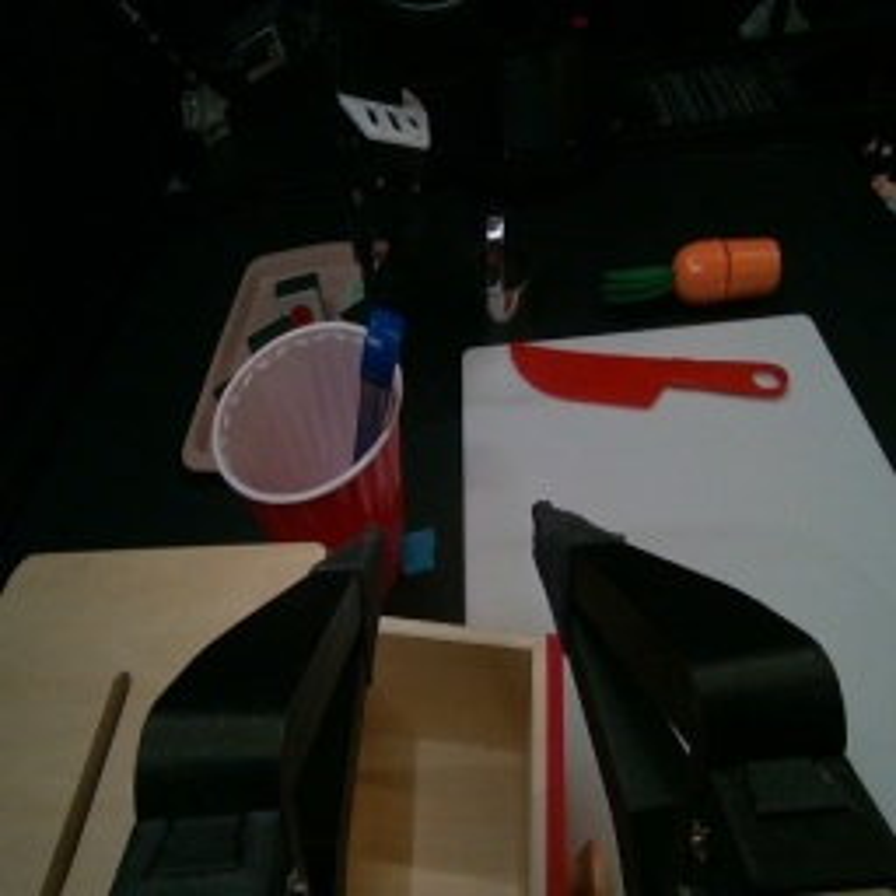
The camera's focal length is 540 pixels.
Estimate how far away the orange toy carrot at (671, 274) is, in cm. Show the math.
True span ≈ 12.3 cm
Edge pixels: (606, 280), (777, 266)
Apparent span = √((777 - 606)² + (280 - 266)²) = 172 px
Depth = focal length × true span / apparent span = 540 × 12.3 / 172 = 38.6 cm
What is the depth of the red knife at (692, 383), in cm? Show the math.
True span ≈ 18.1 cm
Edge pixels: (521, 371), (786, 391)
Apparent span = √((786 - 521)² + (391 - 371)²) = 266 px
Depth = focal length × true span / apparent span = 540 × 18.1 / 266 = 36.7 cm
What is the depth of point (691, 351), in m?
0.395
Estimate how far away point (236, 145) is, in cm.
69.3
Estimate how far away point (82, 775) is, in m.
0.189
